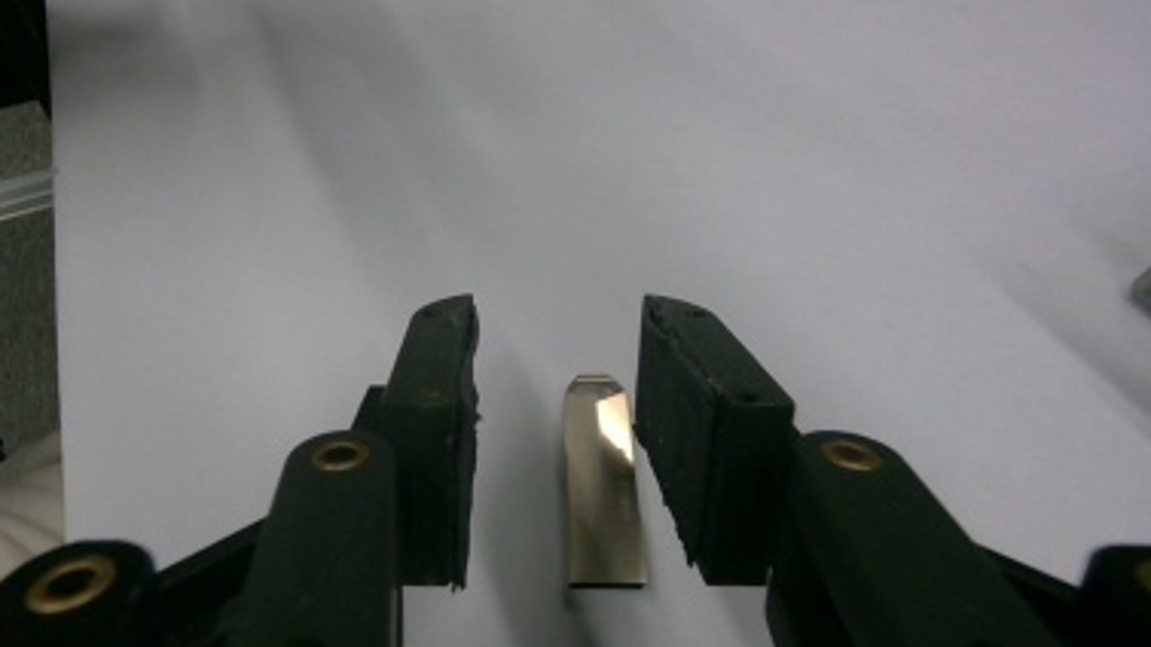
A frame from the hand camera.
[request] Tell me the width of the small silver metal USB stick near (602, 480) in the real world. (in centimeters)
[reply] ~1.3 cm
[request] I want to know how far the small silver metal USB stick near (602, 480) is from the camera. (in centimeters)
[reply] ~11.6 cm
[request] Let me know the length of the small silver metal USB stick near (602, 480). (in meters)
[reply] ~0.039 m
